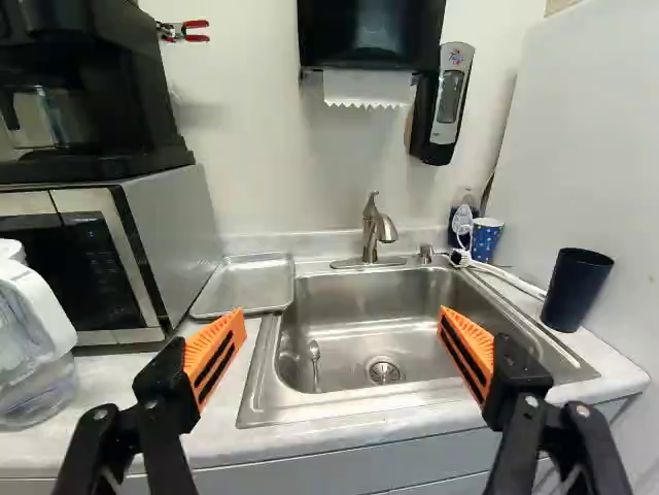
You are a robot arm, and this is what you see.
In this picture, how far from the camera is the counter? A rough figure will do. 0.43 meters.
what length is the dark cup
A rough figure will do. 0.18 meters.
